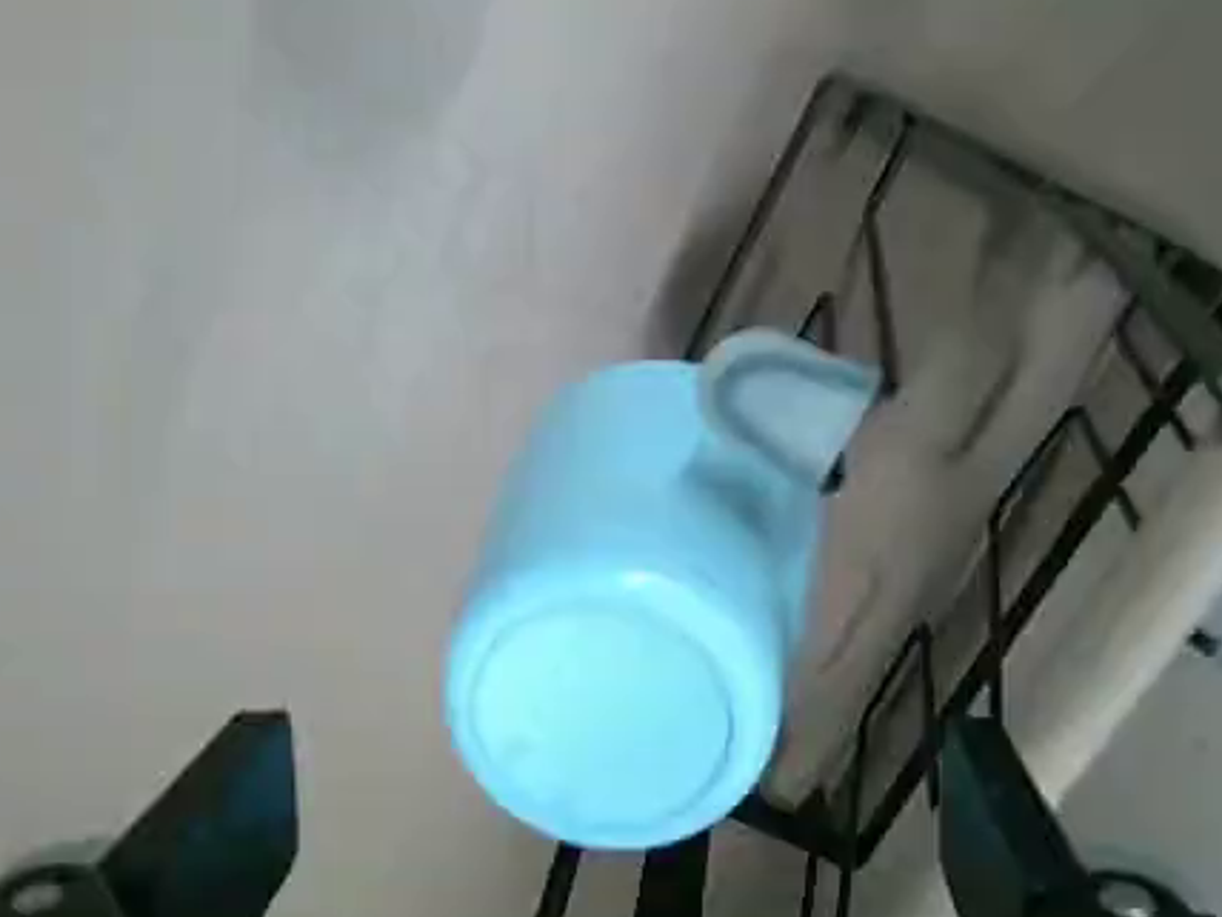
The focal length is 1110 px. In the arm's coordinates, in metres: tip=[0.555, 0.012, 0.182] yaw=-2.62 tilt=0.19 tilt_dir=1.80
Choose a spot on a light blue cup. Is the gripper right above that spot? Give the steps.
Light blue cup: at (626, 638)
Where the gripper would land: (642, 654)
Offset right in the picture ≈ -0.002 m
Offset up in the picture ≈ 0.004 m
Picture right, in the arm's axes = (cos(yaw), sin(yaw)) = (cos(-2.62), sin(-2.62)) = (-0.867, -0.498)
Picture up, in the arm's axes = (-sin(yaw), cos(yaw)) = (0.498, -0.867)
Move = offset right × picture right + offset up × picture up = -0.002 × (-0.867, -0.498) + 0.004 × (0.498, -0.867) = (0.004, -0.002) m
Goal = tip + move = (0.555, 0.012) + (0.004, -0.002) = (0.559, 0.010) m
Length of the move = √(0.004² + (-0.002)²) = 0.004 m
Lined up (within 0.02 m)? 0.004 < 0.02, so yes
